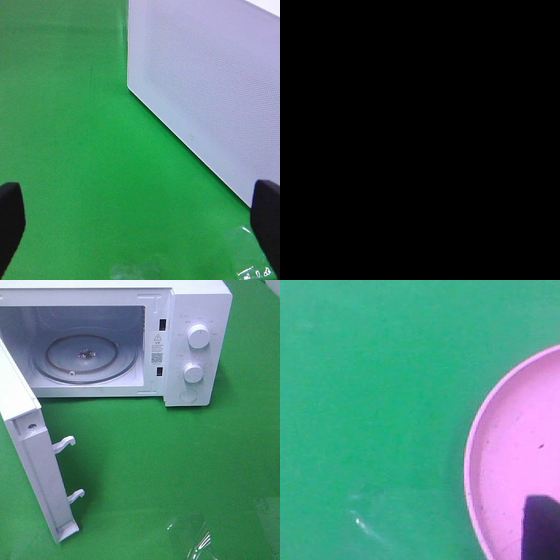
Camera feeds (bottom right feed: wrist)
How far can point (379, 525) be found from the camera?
346mm

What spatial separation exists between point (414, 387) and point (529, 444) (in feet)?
0.298

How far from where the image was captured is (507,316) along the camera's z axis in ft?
1.371

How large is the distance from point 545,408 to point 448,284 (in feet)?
0.429

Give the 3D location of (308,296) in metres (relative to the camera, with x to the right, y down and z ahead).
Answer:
(-0.092, -0.102, 0.424)

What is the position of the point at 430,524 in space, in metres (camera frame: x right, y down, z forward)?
(0.007, 0.068, 0.347)

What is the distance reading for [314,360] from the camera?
39.8 centimetres

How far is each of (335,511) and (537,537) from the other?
251mm

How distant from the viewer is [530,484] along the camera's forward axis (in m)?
0.355

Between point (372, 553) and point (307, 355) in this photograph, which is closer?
point (372, 553)

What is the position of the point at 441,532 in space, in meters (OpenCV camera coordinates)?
(0.013, 0.073, 0.345)

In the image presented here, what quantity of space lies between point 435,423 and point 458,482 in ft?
0.150

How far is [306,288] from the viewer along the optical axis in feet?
1.401

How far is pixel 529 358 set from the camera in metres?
0.368

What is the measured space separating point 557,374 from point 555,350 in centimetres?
2.0

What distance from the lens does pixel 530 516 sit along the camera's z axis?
12.3 centimetres

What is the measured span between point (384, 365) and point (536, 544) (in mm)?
295

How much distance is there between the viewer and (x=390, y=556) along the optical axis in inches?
13.31

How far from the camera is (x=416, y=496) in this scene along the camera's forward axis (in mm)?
355
